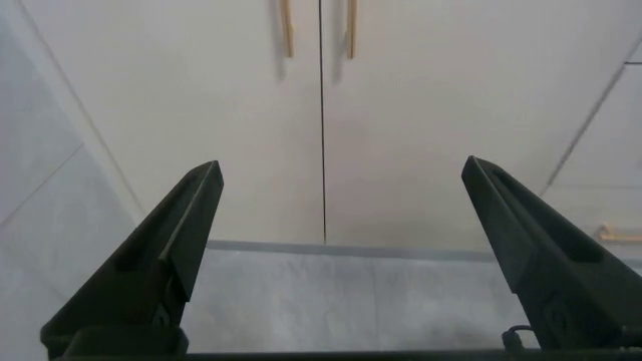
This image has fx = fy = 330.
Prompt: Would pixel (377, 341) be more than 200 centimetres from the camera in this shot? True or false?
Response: False.

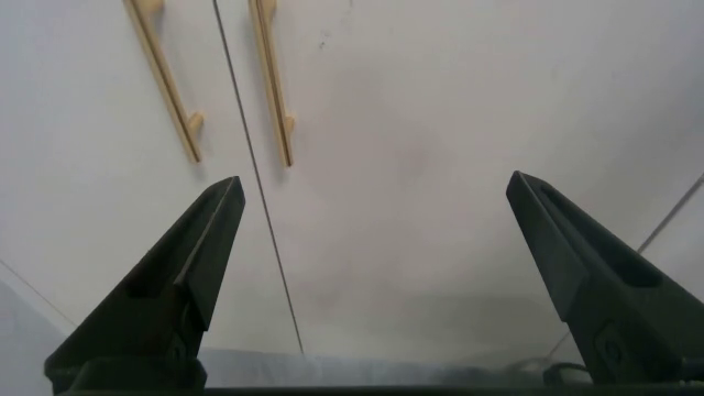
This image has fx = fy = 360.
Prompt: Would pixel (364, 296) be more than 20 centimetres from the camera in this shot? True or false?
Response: True.

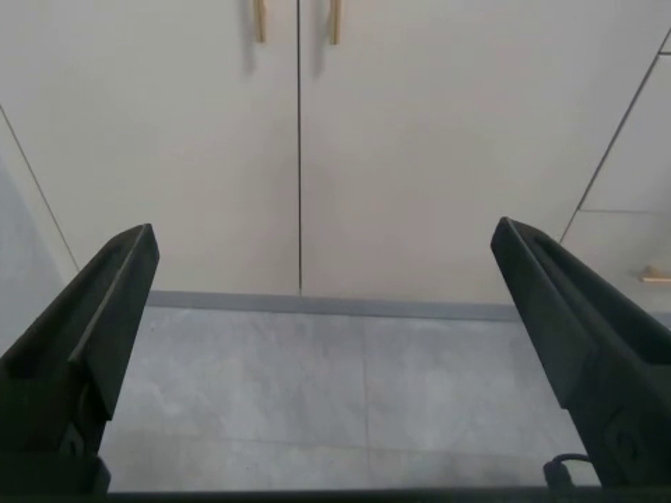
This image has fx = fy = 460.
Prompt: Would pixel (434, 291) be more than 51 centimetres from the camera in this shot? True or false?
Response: True.

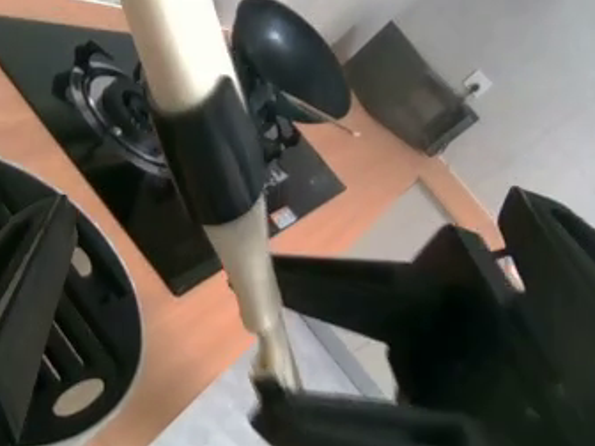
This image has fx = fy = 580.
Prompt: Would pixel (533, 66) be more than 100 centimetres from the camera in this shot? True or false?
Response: True.

